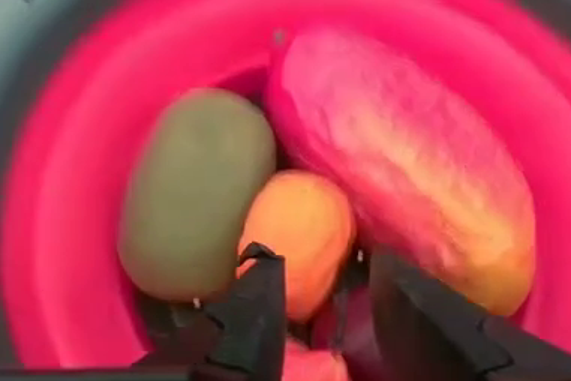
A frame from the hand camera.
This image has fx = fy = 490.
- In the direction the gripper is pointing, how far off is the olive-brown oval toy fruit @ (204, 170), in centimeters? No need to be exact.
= 4
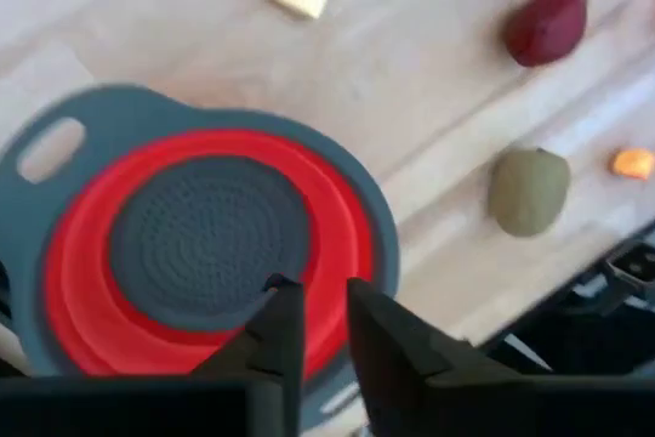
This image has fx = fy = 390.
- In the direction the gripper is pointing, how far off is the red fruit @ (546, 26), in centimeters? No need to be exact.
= 18
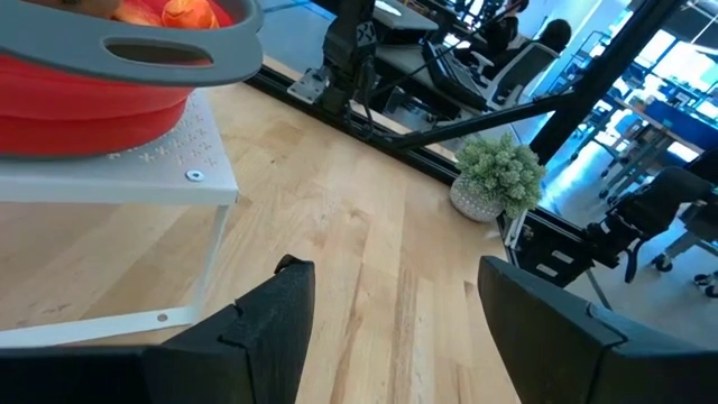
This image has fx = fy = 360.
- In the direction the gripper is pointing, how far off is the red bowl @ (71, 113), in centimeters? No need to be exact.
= 5
